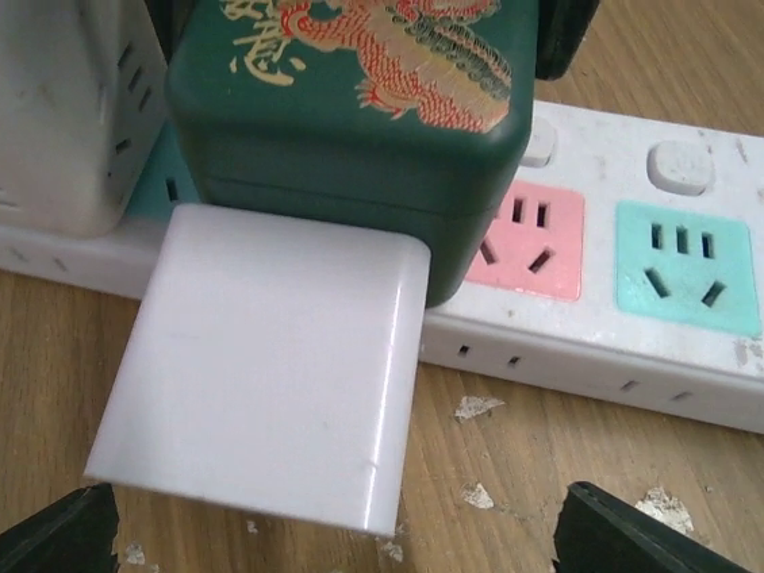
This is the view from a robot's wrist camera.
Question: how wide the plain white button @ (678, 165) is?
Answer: ~1.7 cm

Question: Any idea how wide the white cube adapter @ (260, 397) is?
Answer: ~4.7 cm

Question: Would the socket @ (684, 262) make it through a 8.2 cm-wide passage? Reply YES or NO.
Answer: YES

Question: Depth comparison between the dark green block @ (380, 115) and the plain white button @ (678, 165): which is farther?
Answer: the plain white button

